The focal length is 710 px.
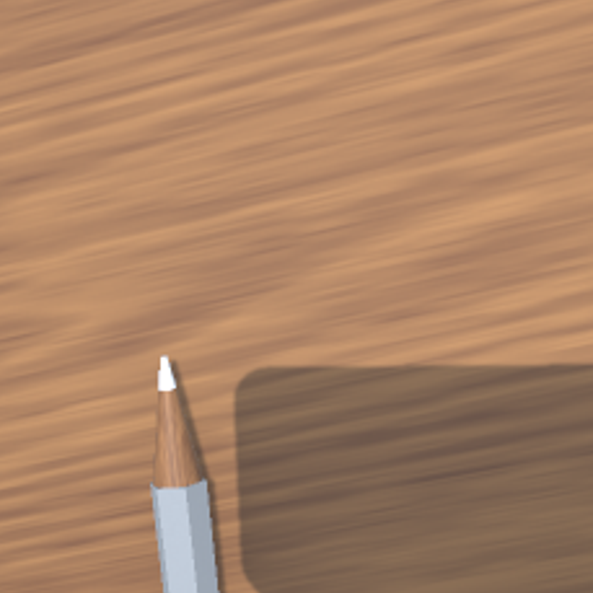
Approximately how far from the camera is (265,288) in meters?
0.110

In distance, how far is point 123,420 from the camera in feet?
0.370

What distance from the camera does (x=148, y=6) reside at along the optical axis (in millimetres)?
111

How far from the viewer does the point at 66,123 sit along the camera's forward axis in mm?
113

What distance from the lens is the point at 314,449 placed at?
0.109m

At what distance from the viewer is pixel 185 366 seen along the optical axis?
0.366 ft

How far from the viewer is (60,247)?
0.113 meters

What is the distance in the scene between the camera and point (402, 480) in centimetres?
10.8

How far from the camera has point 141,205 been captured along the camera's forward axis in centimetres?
11.2

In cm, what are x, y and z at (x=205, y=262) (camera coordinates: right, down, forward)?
(-1.4, -0.4, 11.1)
